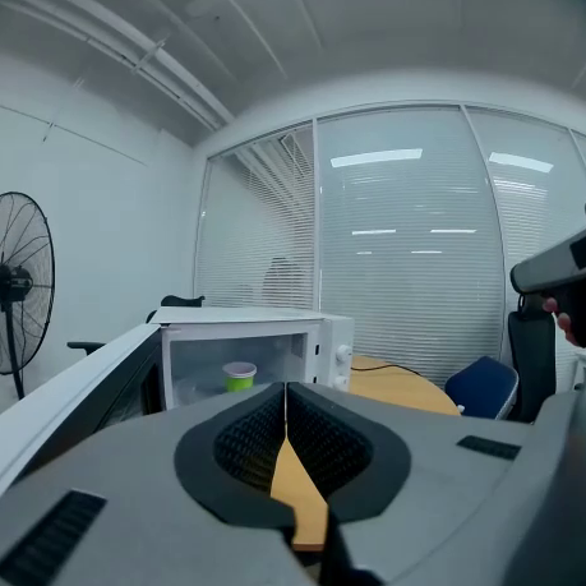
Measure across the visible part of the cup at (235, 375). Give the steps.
Physical size ≈ 6.8 cm
Opposite edges: (225, 378), (256, 372)
Size in the image = √((256 − 225)² + (378 − 372)²) = 32 px
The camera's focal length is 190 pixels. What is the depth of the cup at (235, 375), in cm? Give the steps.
Depth = focal length × physical size ÷ size in the image = 190 × 6.8 ÷ 32 = 40.4 cm
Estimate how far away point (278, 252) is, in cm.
132.9
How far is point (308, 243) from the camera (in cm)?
123.4
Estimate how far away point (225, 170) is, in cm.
164.3
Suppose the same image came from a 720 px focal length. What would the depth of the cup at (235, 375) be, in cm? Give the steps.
Depth = focal length × physical size ÷ size in the image = 720 × 6.8 ÷ 32 = 153.0 cm
